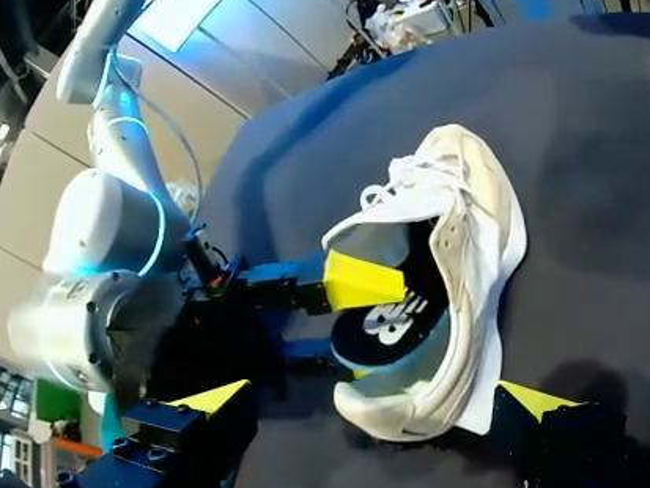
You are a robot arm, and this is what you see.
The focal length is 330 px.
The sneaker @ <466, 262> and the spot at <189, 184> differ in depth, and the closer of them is the sneaker @ <466, 262>.
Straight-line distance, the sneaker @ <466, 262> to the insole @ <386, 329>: 6.4cm.
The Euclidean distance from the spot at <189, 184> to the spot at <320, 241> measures 148.4cm.
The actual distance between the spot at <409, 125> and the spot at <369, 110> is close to 11.8cm.
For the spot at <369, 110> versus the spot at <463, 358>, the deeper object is the spot at <369, 110>.
